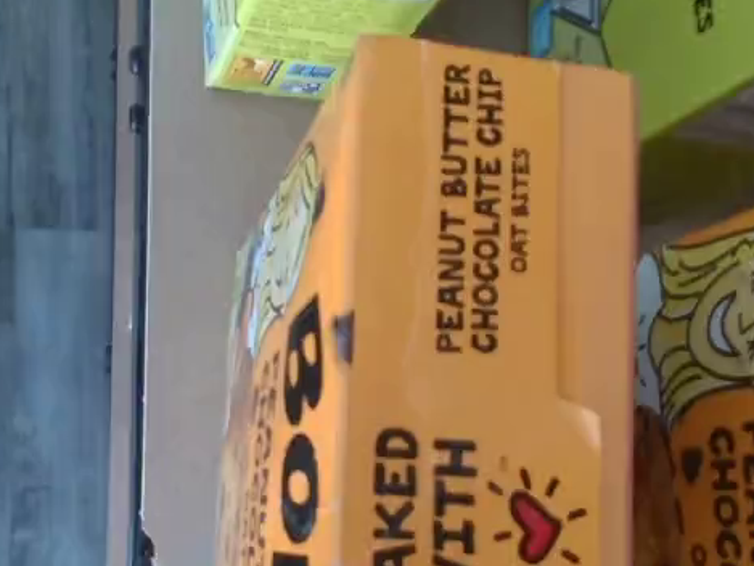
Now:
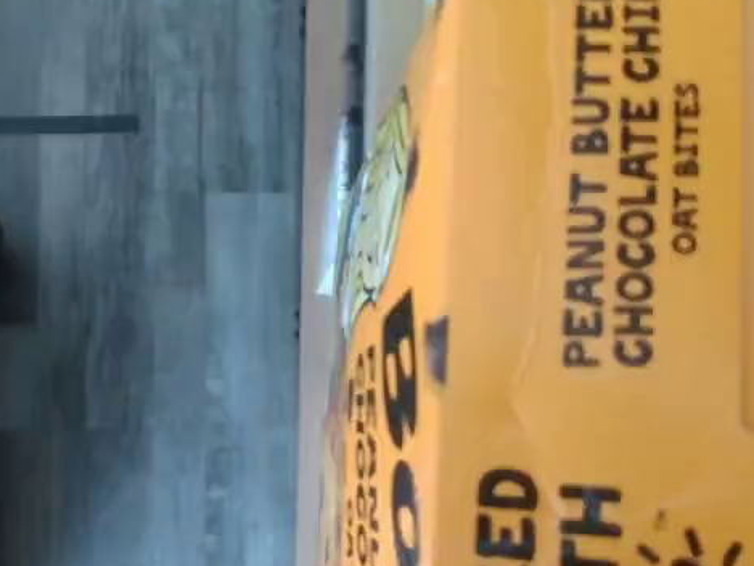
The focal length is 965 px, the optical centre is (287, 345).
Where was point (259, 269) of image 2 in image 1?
[70, 306]
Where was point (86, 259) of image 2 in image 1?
out of view
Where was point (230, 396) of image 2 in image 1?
[38, 434]
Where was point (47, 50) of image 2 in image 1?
out of view
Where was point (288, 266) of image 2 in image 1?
[100, 303]
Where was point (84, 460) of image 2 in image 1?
out of view
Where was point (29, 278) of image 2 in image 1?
out of view
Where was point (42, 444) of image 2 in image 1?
out of view
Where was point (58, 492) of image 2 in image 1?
out of view
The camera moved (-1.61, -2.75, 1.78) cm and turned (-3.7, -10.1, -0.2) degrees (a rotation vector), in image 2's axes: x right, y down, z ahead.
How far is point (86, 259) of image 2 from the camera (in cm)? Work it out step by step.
Match in image 1: out of view, so can't triangulate
Depth by eye ≈ 100.6 cm
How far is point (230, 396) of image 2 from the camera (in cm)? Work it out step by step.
Match in image 1: (38, 434)
Lens distortion: small
Corrected for the turn = (38, 434) rotated by (3.7, 10.1, 0.2) degrees = (214, 369)
Shift in y = 369 - 396 = -27 px
Pixels from centre = 369 - 345 = 24 px
Depth = (focal length * move down - pixels from centre * move ahead) / shift = (965 * (-2.75) - 24 * 1.78) / (-27) = (-2653.75 - 42.72) / (-27) = -2696.47 / (-27) = 99.9 cm
